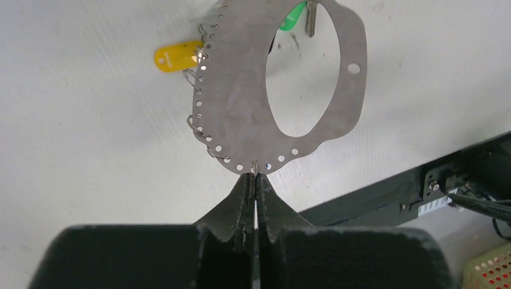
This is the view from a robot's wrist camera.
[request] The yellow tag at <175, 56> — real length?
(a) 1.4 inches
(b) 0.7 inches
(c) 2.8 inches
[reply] (a)
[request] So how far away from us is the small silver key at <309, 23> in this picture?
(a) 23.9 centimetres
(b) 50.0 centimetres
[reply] (a)
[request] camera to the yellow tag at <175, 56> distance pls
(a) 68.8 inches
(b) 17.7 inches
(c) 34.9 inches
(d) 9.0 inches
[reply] (d)
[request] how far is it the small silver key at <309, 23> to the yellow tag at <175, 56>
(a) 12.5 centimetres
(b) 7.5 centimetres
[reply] (a)
